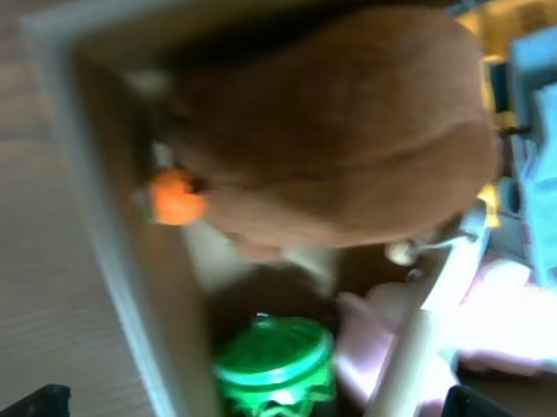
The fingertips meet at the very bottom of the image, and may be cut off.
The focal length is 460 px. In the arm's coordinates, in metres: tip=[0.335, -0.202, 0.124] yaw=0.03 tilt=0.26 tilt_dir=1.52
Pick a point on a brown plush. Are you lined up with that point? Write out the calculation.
Brown plush: at (334, 137)
Where the gripper would land: (241, 265)
Gap right in the image ≈ 0.026 m
Gap up in the image ≈ 0.058 m
Image right, in the arm's axes = (cos(yaw), sin(yaw)) = (cos(0.03), sin(0.03)) = (1.000, 0.030)
Image up, in the arm's axes = (-sin(yaw), cos(yaw)) = (-0.030, 1.000)
Move = gap right × image right + gap up × image up = 0.026 × (1.000, 0.030) + 0.058 × (-0.030, 1.000) = (0.024, 0.059) m
New position = tip + move = (0.335, -0.202) + (0.024, 0.059) = (0.359, -0.143) m
Length of the move = √(0.024² + 0.059²) = 0.064 m
Lined up (within 0.02 m)? 0.064 ≥ 0.02, so no
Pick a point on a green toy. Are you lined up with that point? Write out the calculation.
Green toy: at (275, 374)
Where the gripper would land: (241, 265)
Gap right in the image ≈ 0.015 m
Gap up in the image ≈ -0.037 m
Image right, in the arm's axes = (cos(yaw), sin(yaw)) = (cos(0.03), sin(0.03)) = (1.000, 0.030)
Image up, in the arm's axes = (-sin(yaw), cos(yaw)) = (-0.030, 1.000)
Move = gap right × image right + gap up × image up = 0.015 × (1.000, 0.030) + (-0.037) × (-0.030, 1.000) = (0.016, -0.037) m
New position = tip + move = (0.335, -0.202) + (0.016, -0.037) = (0.351, -0.239) m
Length of the move = √(0.016² + (-0.037)²) = 0.040 m
Lined up (within 0.02 m)? 0.040 ≥ 0.02, so no
